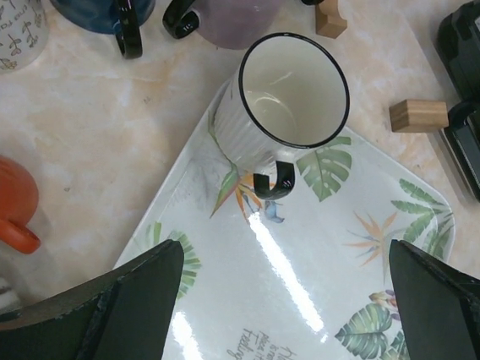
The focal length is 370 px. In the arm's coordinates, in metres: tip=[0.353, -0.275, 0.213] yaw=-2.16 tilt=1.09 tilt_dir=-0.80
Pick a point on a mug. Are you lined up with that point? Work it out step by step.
Mug: at (292, 93)
Spot straight below the gripper: (204, 260)
Error right in the image ≈ 0.066 m
Error up in the image ≈ 0.149 m
Image right, in the arm's axes = (cos(yaw), sin(yaw)) = (cos(-2.16), sin(-2.16)) = (-0.556, -0.831)
Image up, in the arm's axes = (-sin(yaw), cos(yaw)) = (0.831, -0.556)
Move = error right · image right + error up · image up = 0.066 · (-0.556, -0.831) + 0.149 · (0.831, -0.556) = (0.087, -0.138) m
Target = tip + move = (0.353, -0.275) + (0.087, -0.138) = (0.440, -0.413) m
Length of the move = √(0.087² + (-0.138)²) = 0.163 m
Lined up (within 0.02 m)? 0.163 ≥ 0.02, so no
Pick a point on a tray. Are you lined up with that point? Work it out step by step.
Tray: at (276, 280)
Spot straight below the gripper: (204, 260)
Error right in the image ≈ 0.068 m
Error up in the image ≈ -0.017 m
Image right, in the arm's axes = (cos(yaw), sin(yaw)) = (cos(-2.16), sin(-2.16)) = (-0.556, -0.831)
Image up, in the arm's axes = (-sin(yaw), cos(yaw)) = (0.831, -0.556)
Move = error right · image right + error up · image up = 0.068 · (-0.556, -0.831) + (-0.017) · (0.831, -0.556) = (-0.052, -0.047) m
Target = tip + move = (0.353, -0.275) + (-0.052, -0.047) = (0.301, -0.322) m
Length of the move = √((-0.052)² + (-0.047)²) = 0.070 m
Lined up (within 0.02 m)? 0.070 ≥ 0.02, so no
